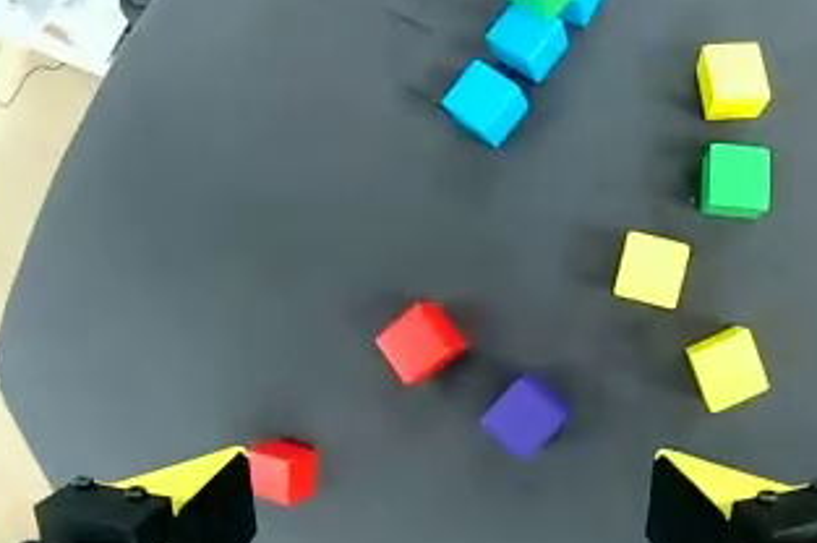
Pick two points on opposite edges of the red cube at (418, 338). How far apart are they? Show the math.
True size ≈ 3.4 cm
Opposite edges: (402, 314), (440, 371)
Size in the image = sqrt((440 - 402)^2 + (371 - 314)^2) = 69 px
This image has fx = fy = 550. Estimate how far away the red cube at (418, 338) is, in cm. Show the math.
Depth = focal length * true size / size in the image = 550 * 3.4 / 69 = 27.1 cm
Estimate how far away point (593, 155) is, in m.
0.279
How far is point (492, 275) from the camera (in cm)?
29.2
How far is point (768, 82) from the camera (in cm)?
25.0
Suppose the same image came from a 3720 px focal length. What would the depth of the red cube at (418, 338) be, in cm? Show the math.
Depth = focal length * true size / size in the image = 3720 * 3.4 / 69 = 183.3 cm
